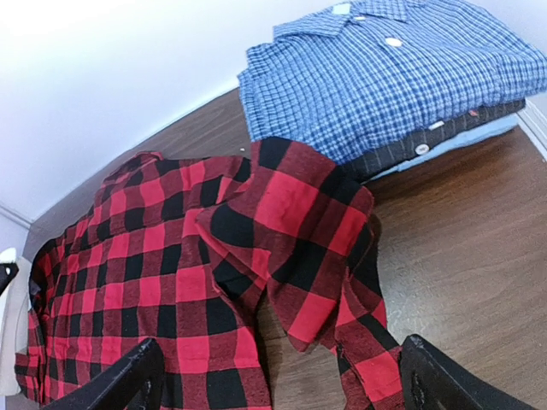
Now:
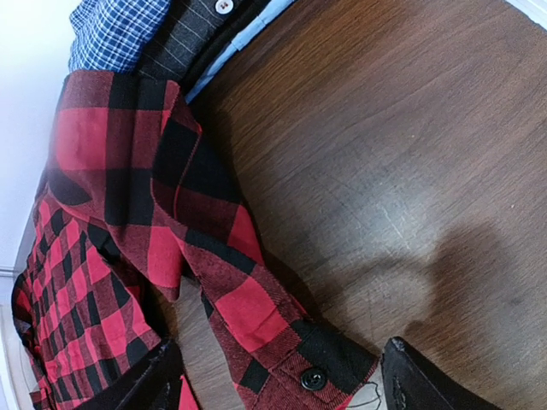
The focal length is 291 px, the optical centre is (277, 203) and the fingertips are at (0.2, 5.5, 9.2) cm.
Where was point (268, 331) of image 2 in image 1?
[390, 390]
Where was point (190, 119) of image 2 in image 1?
[370, 224]
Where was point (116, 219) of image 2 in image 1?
[282, 277]
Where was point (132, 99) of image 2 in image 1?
[333, 188]
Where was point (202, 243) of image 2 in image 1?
[368, 323]
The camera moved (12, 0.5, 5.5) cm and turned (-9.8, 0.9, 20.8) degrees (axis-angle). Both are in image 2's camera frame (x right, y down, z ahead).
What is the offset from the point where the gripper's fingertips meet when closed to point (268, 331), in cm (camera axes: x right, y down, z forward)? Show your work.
Same point in image 1: (390, 390)
Lens distortion: too large to triangulate
Estimated depth ≈ 13.2 cm
Right of the camera ≈ -0.4 cm
Down from the camera ≈ 6.3 cm
From the fingertips = (right, down, depth) - fingertips = (-0.4, 6.3, 13.2) - (0.2, 5.5, 9.2) = (-0.6, 0.8, 4.0) cm
Between the fingers? no
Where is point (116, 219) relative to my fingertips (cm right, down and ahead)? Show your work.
Same point in image 1: (282, 277)
Lens distortion: too large to triangulate
Estimated depth ≈ 17.0 cm
Right of the camera ≈ -10.6 cm
Down from the camera ≈ 1.0 cm
From the fingertips = (right, down, depth) - fingertips = (-10.6, 1.0, 17.0) - (0.2, 5.5, 9.2) = (-10.8, -4.5, 7.8) cm
Between the fingers? no
